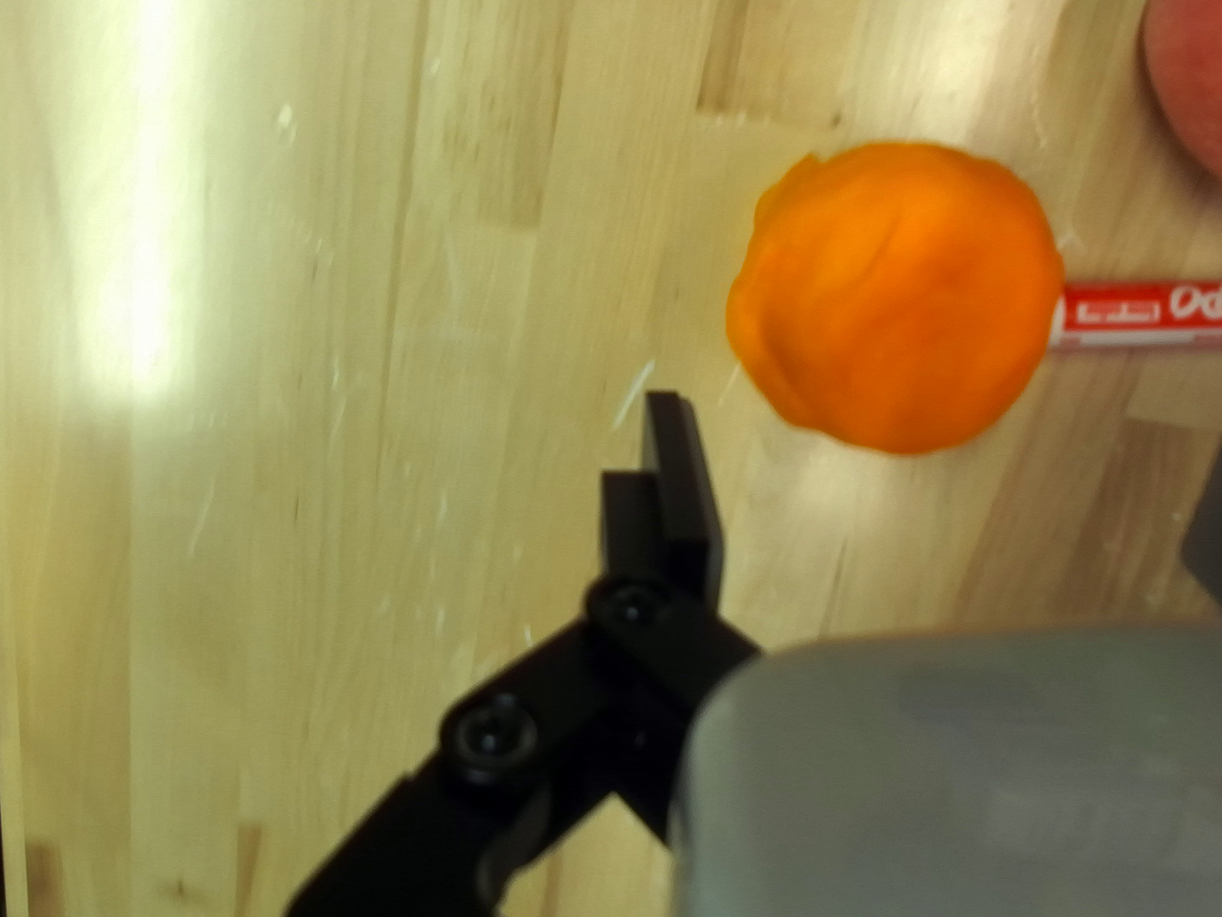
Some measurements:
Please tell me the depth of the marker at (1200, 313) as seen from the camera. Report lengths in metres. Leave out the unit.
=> 0.23
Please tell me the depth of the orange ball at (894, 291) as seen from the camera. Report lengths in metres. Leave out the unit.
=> 0.19
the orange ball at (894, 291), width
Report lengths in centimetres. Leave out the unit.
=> 7
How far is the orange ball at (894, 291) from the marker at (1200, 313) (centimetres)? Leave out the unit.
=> 11
